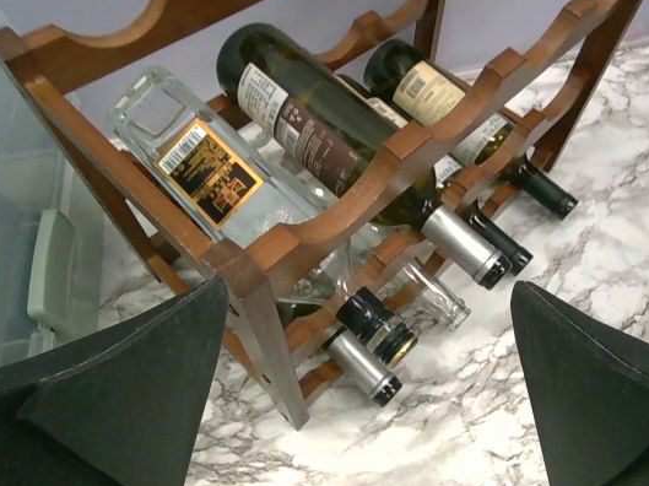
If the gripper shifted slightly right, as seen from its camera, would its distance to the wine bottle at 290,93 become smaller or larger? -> Larger
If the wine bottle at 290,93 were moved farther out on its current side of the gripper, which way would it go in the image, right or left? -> Left
